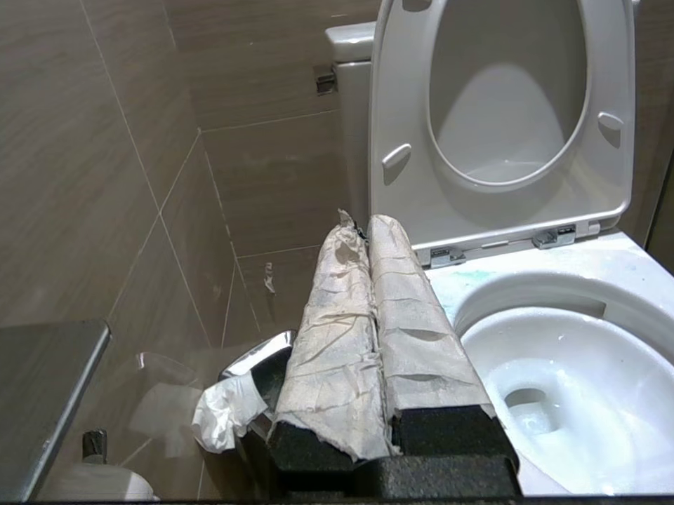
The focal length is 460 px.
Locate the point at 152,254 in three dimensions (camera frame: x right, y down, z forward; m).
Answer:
(-0.237, 0.003, 0.572)

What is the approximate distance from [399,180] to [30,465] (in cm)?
55.7

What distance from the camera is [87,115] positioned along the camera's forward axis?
0.452 metres

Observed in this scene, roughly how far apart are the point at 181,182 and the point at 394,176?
0.352m

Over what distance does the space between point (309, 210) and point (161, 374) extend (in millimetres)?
579

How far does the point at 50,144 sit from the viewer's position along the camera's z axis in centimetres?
37.9

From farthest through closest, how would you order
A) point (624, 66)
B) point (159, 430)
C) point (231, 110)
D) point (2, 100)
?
point (231, 110) > point (624, 66) > point (159, 430) > point (2, 100)

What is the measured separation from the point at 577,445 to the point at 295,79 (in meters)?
0.770

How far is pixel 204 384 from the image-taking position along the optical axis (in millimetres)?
701

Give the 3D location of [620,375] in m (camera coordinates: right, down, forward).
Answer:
(0.395, 0.172, 0.642)

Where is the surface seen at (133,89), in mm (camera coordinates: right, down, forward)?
(-268, -215, 589)

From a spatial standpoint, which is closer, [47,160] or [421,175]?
[47,160]

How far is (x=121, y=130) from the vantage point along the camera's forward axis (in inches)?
20.82

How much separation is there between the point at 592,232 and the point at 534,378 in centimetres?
24.6

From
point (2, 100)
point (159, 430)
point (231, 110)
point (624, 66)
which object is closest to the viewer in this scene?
point (2, 100)

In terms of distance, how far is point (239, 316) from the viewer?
1036mm

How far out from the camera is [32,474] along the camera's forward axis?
0.158m

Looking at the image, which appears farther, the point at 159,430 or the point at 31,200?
the point at 159,430

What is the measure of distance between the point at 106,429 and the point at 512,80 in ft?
2.119

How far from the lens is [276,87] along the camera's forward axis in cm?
88.8

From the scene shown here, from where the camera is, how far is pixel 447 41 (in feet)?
1.941

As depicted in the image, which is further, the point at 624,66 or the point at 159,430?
the point at 624,66

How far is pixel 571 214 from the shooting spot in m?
0.704
